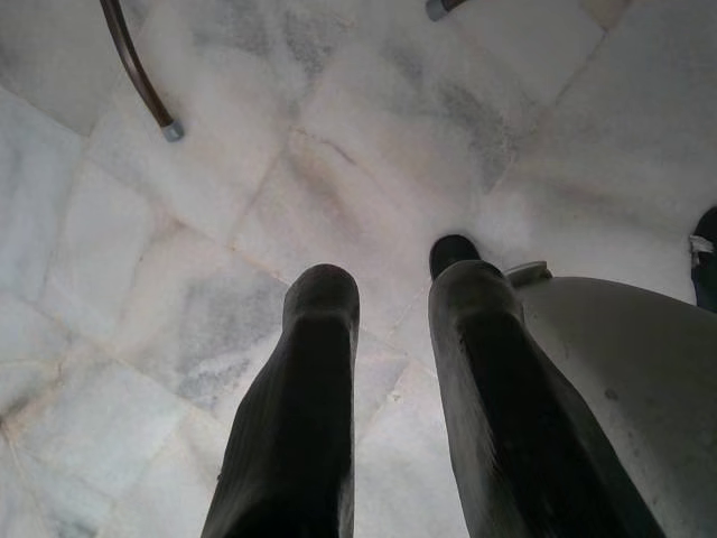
Prompt: Camera distance of the floor at x=225, y=168? In m, please.
Response: 0.611 m

Prompt: Tell me the distance from the camera to point x=424, y=98. In m, please.
Response: 0.565 m

Prompt: distance from camera to point x=593, y=269? In m, please.
Response: 0.562 m

Prompt: What's the distance from my viewpoint to point x=301, y=119? In m, please.
Response: 0.589 m

Prompt: How far is the floor at x=225, y=168 away from point x=174, y=150? In m, please.
Response: 0.079 m

Prompt: Please tell me the depth of point x=699, y=77 as seen from the camera. In m, please.
Response: 0.518 m

Prompt: What depth would a depth sensor at the camera report for point x=482, y=141? In m, please.
Response: 0.561 m

Prompt: So how far away from us is point x=174, y=150 in this picture? In m, please.
Response: 0.618 m

